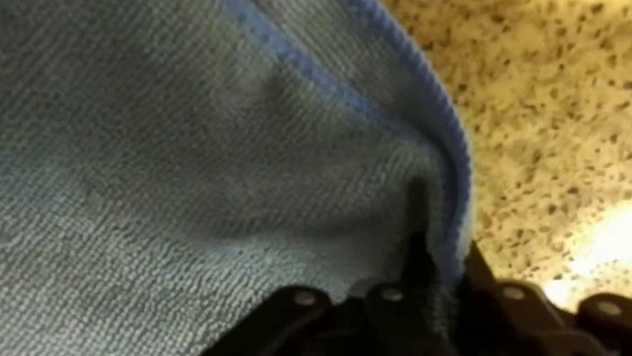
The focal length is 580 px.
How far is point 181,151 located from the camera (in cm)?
15.2

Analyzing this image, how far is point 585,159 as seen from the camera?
6.24 inches

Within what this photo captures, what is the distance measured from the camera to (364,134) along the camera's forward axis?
14.8 centimetres

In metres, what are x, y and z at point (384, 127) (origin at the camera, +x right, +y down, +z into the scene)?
(0.017, -0.013, 0.147)

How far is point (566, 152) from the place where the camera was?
158mm

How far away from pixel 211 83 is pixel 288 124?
2.1 cm

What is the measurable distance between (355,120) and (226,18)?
0.039m

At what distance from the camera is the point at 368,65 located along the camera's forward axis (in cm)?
14.4

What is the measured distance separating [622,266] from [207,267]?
0.124m

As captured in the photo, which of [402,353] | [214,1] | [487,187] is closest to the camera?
[402,353]

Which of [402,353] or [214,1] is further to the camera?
[214,1]

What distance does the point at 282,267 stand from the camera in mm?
163

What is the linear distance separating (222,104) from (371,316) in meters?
0.066

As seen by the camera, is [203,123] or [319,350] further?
[203,123]

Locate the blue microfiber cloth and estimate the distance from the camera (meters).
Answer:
(102, 170), 0.154 meters

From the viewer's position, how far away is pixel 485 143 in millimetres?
157

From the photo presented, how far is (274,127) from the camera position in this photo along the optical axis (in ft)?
0.487

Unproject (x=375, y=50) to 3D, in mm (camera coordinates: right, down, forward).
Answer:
(14, -31, 143)
